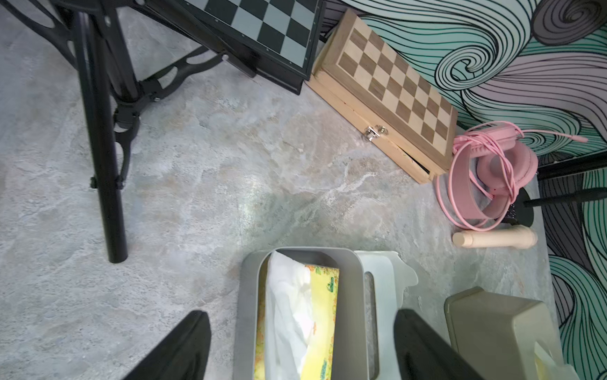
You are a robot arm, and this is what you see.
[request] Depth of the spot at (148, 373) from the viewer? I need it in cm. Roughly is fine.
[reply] 6 cm
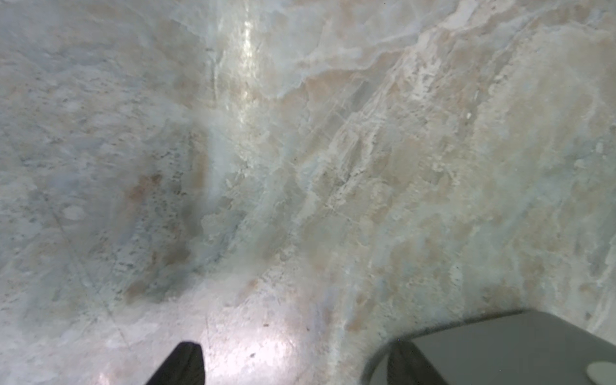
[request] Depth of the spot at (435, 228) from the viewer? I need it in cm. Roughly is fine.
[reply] 15 cm
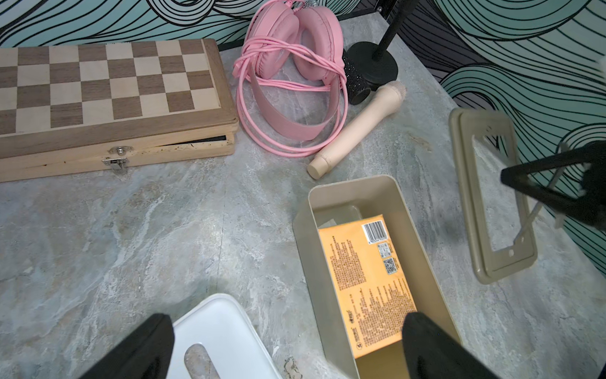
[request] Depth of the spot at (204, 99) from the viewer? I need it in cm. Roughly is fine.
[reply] 31 cm
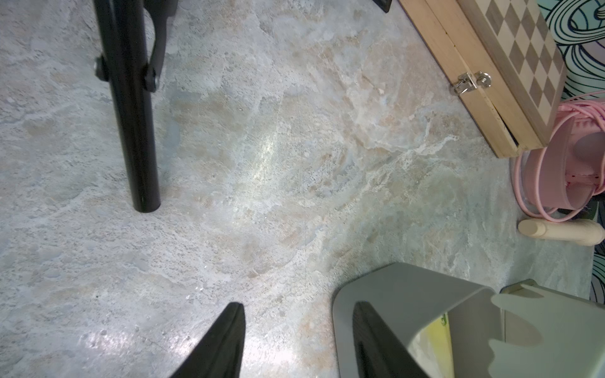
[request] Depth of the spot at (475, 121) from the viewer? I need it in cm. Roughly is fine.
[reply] 31 cm
